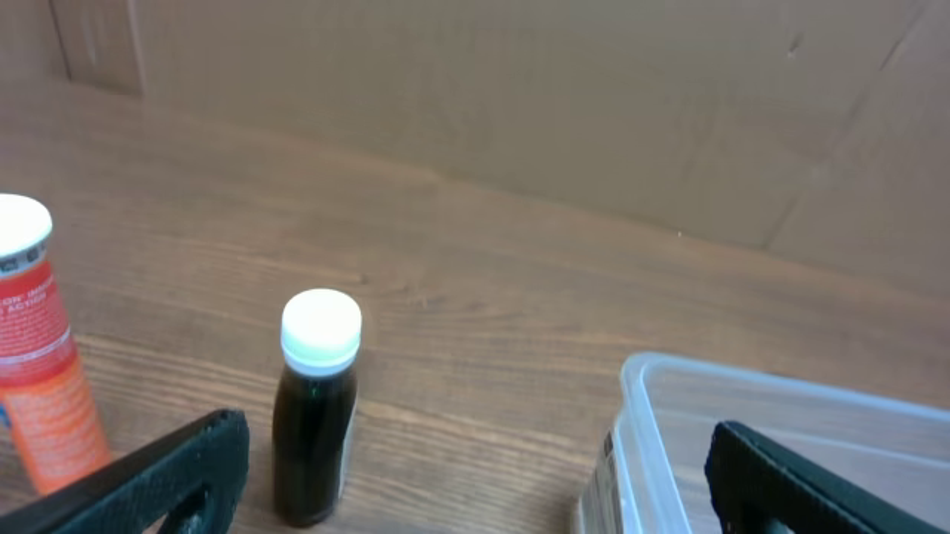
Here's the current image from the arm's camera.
Query: Along the image's horizontal, which way should someone push the small black bottle near (315, 405) to move it toward the orange bottle near (51, 420), right or left?
Result: left
Query: As a shutter curtain closes across the frame starting from the left, which is hidden last, the small black bottle near (315, 405) or the orange bottle near (51, 420)?
Result: the small black bottle
